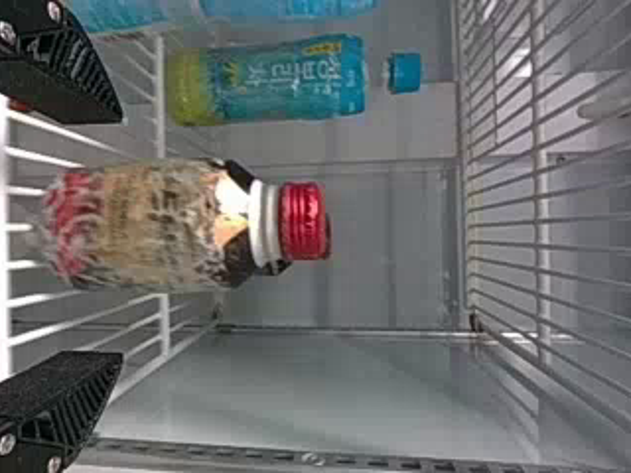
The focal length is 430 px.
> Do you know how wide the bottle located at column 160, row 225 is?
The physical width of the bottle located at column 160, row 225 comes out to 6.1 centimetres.
